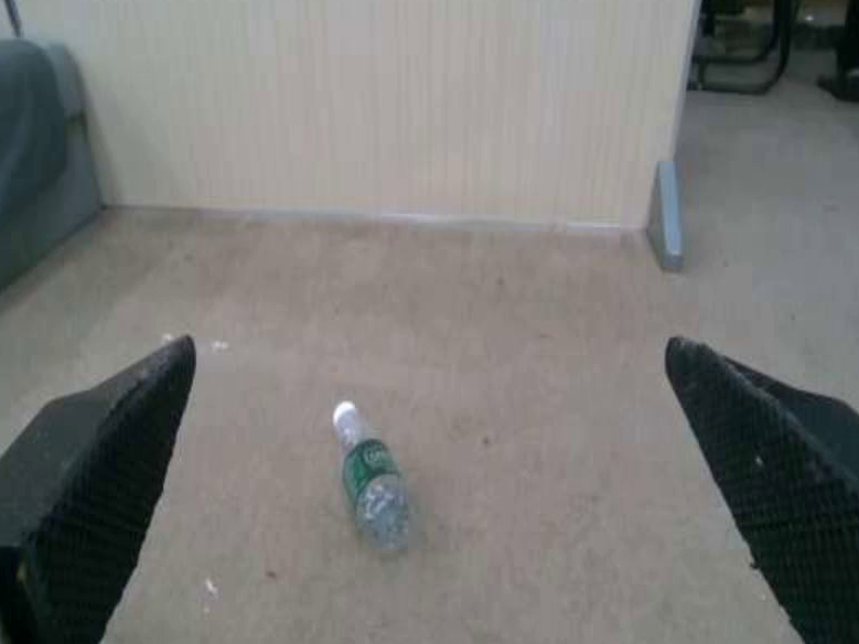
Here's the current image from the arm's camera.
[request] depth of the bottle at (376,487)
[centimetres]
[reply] 51.8 centimetres.
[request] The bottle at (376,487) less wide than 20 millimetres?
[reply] No.
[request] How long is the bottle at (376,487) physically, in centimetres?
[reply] 16.5 centimetres.
